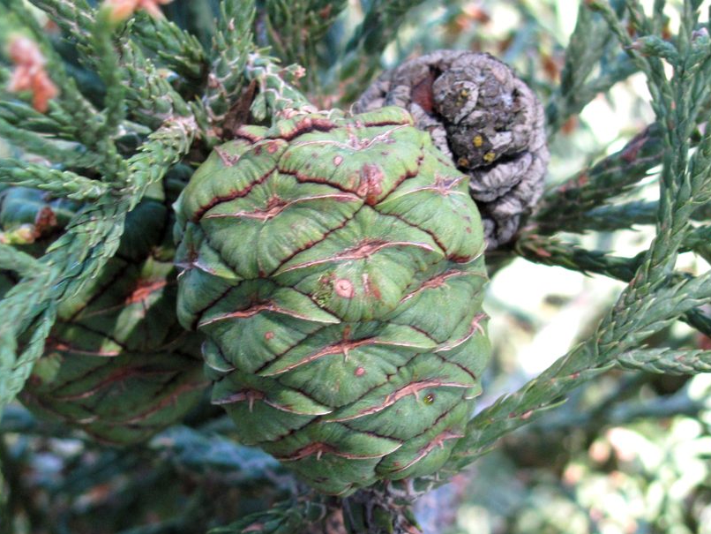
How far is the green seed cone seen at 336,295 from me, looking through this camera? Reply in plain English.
That's 188 millimetres.

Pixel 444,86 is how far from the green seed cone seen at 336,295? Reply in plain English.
Best guess: 51 millimetres.

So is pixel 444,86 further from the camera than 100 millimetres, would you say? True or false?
true

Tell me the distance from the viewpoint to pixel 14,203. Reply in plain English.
Approximately 225 millimetres.

